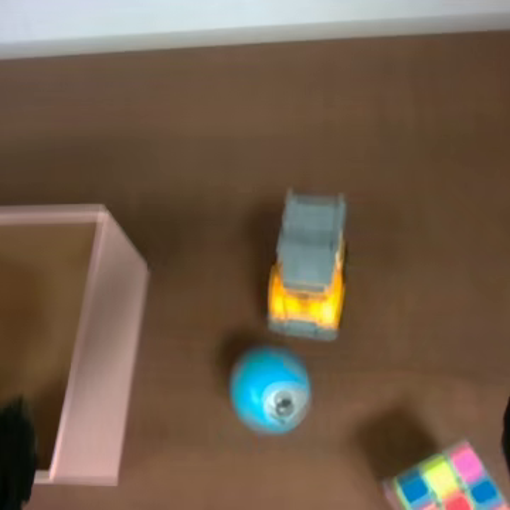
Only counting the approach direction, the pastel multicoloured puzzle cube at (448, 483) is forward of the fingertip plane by 12.7 centimeters.
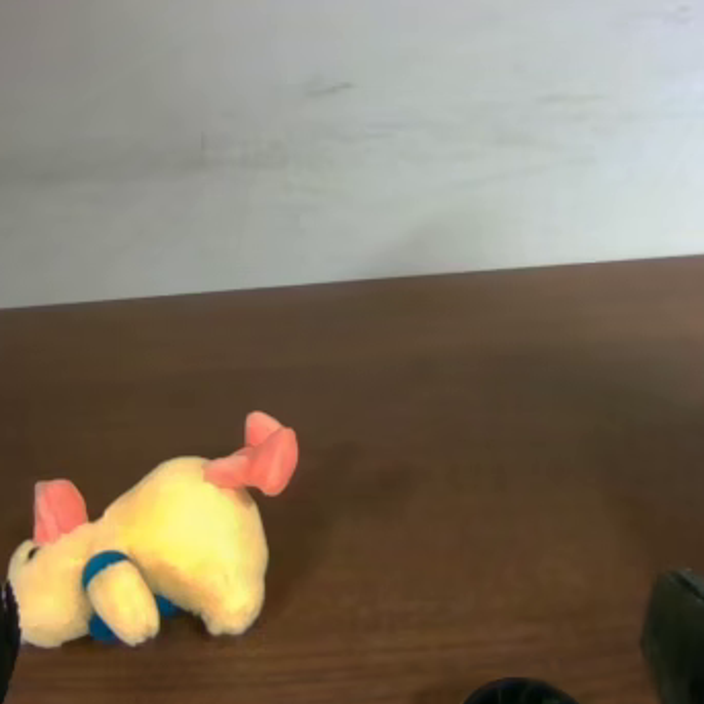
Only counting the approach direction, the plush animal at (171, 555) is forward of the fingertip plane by 15.2 centimeters.
